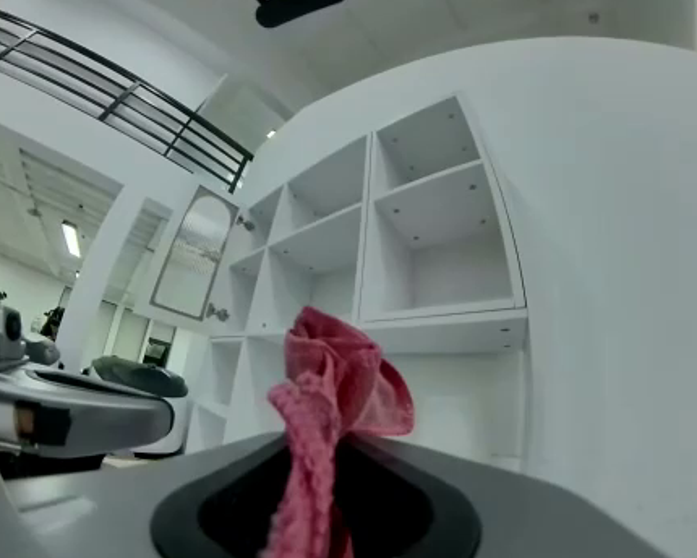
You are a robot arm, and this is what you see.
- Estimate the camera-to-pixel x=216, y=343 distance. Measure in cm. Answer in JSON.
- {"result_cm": 80.2}
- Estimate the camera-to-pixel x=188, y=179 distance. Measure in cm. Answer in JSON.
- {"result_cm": 196.7}
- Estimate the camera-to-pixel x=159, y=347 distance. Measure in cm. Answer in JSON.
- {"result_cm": 612.1}
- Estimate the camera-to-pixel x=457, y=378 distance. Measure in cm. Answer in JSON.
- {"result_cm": 52.8}
